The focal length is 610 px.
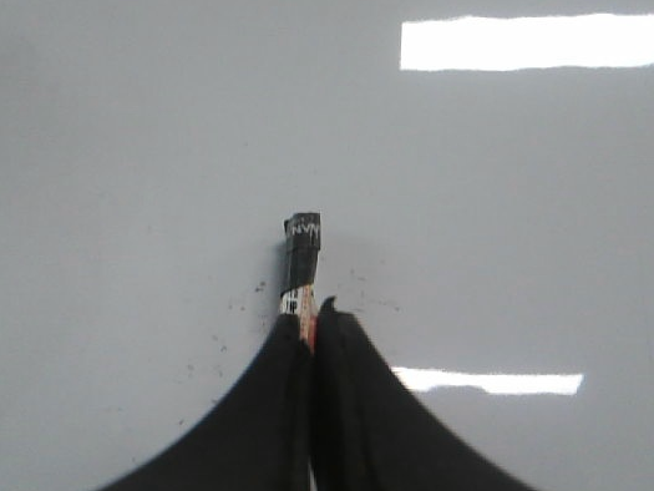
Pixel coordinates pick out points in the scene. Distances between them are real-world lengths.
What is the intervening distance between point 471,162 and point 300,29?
145mm

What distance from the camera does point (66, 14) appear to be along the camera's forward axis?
1.342ft

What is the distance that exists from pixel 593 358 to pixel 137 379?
0.26 meters

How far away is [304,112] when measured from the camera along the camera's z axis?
15.32 inches

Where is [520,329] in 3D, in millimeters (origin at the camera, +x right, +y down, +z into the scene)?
(110, 48, 353)

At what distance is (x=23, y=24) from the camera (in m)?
0.41

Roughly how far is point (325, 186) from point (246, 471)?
315 millimetres

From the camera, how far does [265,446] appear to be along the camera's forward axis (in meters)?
0.07

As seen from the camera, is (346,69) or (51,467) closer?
(51,467)

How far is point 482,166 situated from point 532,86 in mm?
66

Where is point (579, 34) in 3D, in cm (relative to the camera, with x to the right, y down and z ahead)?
(16.6, -13.9, 40.2)

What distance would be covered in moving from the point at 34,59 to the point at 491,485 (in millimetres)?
422

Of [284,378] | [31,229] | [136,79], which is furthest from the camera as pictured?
[136,79]

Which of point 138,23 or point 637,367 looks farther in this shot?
point 138,23

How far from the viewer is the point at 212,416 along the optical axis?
0.08 meters

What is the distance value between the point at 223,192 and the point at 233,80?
0.08 metres

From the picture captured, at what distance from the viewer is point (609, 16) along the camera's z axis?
0.40 meters

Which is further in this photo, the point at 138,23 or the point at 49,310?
the point at 138,23

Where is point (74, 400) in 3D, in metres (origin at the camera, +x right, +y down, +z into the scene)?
(-0.140, 0.086, 0.343)

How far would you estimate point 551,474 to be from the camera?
0.33 meters

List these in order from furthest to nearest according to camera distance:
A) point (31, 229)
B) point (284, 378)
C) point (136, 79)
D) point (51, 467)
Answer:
1. point (136, 79)
2. point (31, 229)
3. point (51, 467)
4. point (284, 378)

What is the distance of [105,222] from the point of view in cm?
37.0

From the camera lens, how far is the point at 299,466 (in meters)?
0.07
